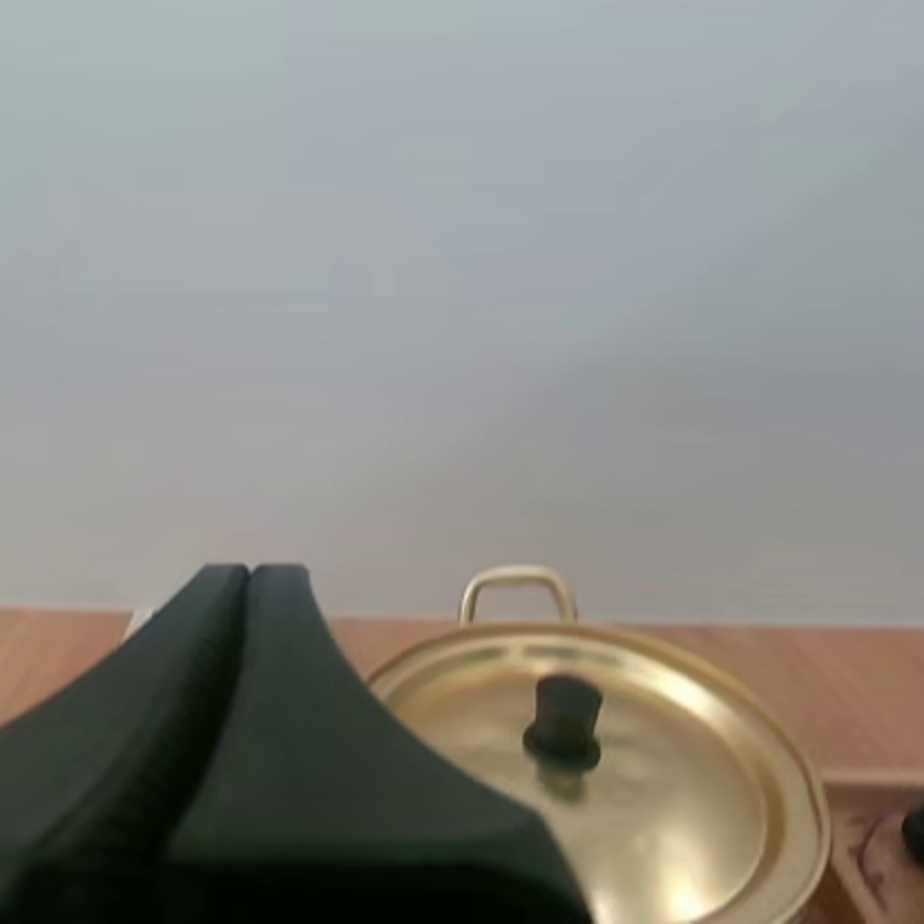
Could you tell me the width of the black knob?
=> 20 millimetres
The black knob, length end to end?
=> 31 millimetres
